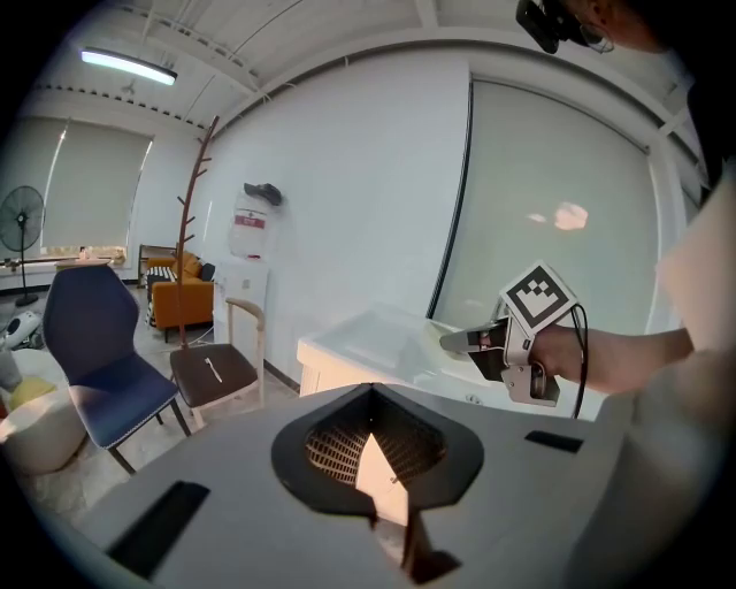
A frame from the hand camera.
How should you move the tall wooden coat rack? Grip its pole and keep it upright.
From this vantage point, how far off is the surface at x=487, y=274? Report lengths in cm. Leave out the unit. 77.2
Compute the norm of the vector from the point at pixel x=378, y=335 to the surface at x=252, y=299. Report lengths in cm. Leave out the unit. 97.9
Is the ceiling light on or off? On
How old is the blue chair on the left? Can't tell from the photo.
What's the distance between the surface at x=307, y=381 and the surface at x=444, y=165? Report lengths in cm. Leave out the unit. 101.8
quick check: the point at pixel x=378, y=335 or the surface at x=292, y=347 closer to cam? point at pixel x=378, y=335
